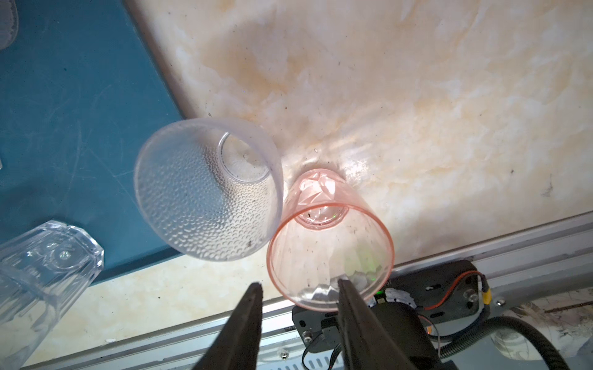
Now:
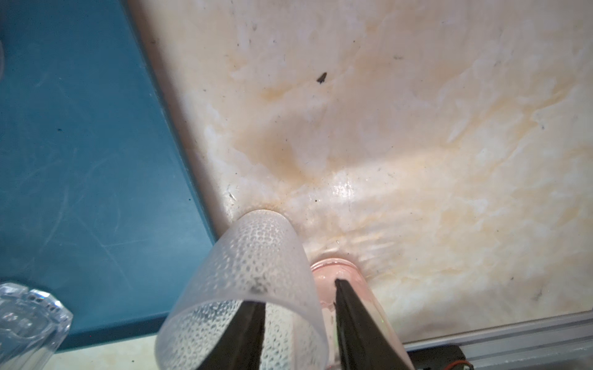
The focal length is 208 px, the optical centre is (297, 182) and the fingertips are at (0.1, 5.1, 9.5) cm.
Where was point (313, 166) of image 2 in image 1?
[276, 70]
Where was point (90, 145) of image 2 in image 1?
[90, 80]
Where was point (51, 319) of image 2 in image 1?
[88, 251]
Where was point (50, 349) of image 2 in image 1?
[87, 277]
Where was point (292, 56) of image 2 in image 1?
out of view
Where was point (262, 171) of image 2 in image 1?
[231, 84]
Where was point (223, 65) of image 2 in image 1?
out of view
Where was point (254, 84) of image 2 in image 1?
out of view
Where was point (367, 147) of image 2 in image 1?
[322, 41]
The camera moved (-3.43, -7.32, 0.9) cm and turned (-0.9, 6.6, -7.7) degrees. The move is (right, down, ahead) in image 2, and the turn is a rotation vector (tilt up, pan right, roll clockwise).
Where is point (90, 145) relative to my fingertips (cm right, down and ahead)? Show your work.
Match in image 1: (90, 80)
Lens distortion: small
Without the rotation = (90, 80) rotated by (0.9, -6.6, 7.7) degrees = (53, 29)
Disparity in y = 29 - 145 = -116 px
Pixels from centre = 29 - 182 = -153 px
Depth = (focal length * move down - pixels from centre * move ahead) / disparity = (208 * (-7.32) - (-153) * 0.9) / (-116) = (-1522.56 - (-137.7)) / (-116) = -1384.86 / (-116) = 11.9 cm
Right of the camera = (x - centre x) * depth / focal length = (90 - 297) * 11.9 / 208 = -11.8 cm
Down from the camera = (y - centre y) * depth / focal length = (145 - 182) * 11.9 / 208 = -2.1 cm
Offset = (right, down, depth) - fingertips = (-11.8, -2.1, 11.9) - (0.1, 5.1, 9.5) = (-11.9, -7.2, 2.4) cm
Between the fingers? no
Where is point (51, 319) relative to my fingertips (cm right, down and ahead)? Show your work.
Match in image 1: (88, 251)
Lens distortion: small
Without the rotation = (88, 251) rotated by (0.9, -6.6, 7.7) degrees = (26, 223)
Disparity in y = 223 - 319 = -96 px
Pixels from centre = 223 - 182 = 41 px
Depth = (focal length * move down - pixels from centre * move ahead) / disparity = (208 * (-7.32) - 41 * 0.9) / (-96) = (-1522.56 - 36.9) / (-96) = -1559.46 / (-96) = 16.2 cm
Right of the camera ≈ -19.2 cm
Down from the camera ≈ 10.0 cm
Offset = (right, down, depth) - fingertips = (-19.2, 10.0, 16.2) - (0.1, 5.1, 9.5) = (-19.3, 4.9, 6.7) cm
Between the fingers? no
